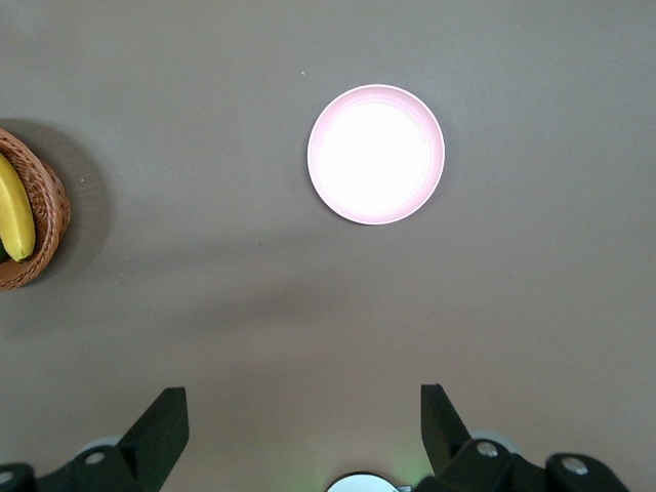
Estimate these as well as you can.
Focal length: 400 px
Judging by the image, how wide do you think the pink plate is? Reply in plain English.
I'd say 19.8 cm.

Say the depth of the banana at <16, 220>. Reply in plain English.
Somewhere near 55.8 cm.

